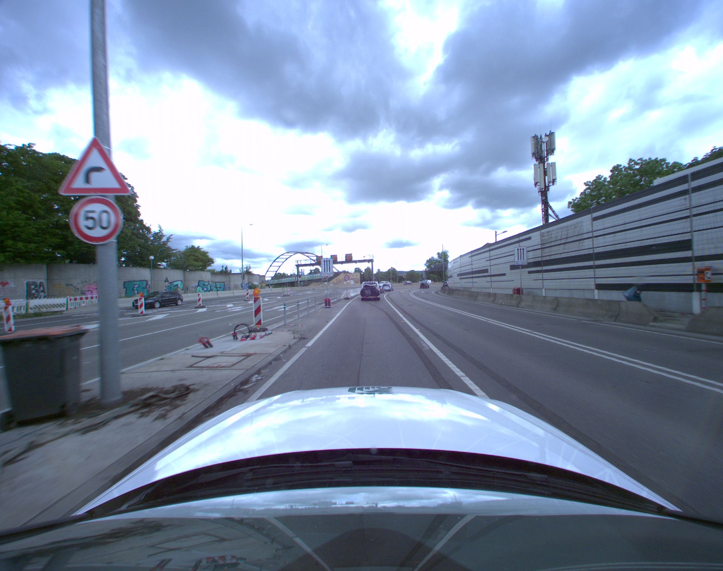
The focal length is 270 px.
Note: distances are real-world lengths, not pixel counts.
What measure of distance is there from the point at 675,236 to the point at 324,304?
20383mm

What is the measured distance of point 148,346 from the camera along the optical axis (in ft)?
25.3

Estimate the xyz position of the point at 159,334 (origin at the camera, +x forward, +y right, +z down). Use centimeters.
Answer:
(972, -744, 181)

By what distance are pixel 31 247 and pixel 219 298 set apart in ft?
57.1

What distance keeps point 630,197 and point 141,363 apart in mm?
17659

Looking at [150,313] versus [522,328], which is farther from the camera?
[150,313]

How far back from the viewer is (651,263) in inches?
416

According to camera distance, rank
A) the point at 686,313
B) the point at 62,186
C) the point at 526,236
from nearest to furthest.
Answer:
the point at 62,186 → the point at 686,313 → the point at 526,236

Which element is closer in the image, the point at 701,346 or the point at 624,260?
the point at 701,346

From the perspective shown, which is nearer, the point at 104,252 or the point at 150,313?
the point at 150,313

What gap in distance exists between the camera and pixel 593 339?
292 inches

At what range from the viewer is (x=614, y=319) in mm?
10669

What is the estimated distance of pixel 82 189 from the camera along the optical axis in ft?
11.5

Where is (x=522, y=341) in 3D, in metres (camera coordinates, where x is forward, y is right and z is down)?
(7.25, 4.18, 1.52)

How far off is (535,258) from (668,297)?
8.21m

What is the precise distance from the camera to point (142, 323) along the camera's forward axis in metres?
13.2

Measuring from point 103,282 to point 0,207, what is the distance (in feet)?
31.5

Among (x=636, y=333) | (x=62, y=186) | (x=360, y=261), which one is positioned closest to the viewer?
(x=62, y=186)

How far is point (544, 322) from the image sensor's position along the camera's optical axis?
35.5 feet

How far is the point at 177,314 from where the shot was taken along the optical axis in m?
17.8

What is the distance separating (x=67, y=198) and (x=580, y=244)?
60.5 feet

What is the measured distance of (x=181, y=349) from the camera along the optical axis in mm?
7336

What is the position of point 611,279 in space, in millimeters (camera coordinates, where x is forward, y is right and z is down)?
(12426, 11224, -198)
